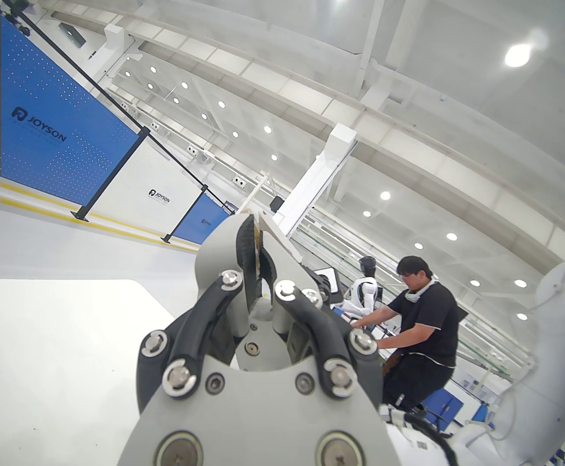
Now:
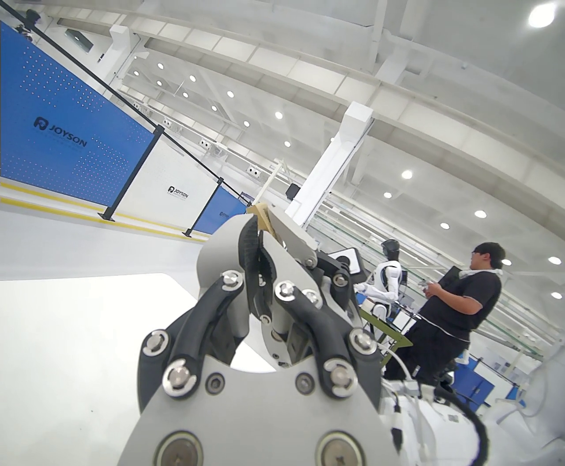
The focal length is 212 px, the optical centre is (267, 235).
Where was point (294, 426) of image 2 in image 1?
on the gripper
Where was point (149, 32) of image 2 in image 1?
[144, 35]
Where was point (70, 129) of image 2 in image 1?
[51, 122]
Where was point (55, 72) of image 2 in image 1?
[42, 64]
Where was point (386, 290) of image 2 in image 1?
[362, 306]
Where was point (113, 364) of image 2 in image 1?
[64, 378]
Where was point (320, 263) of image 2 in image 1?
moved
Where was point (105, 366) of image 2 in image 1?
[55, 380]
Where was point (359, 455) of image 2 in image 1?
on the gripper
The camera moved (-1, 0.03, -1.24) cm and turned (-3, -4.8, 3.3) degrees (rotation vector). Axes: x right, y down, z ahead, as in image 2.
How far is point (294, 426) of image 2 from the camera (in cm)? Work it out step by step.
In image 1: it moves with the camera, so can't triangulate
Depth ≈ 5.8 cm
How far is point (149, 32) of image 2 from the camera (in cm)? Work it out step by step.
In image 1: (144, 35)
Lens distortion: too large to triangulate
Depth ≈ 575.7 cm
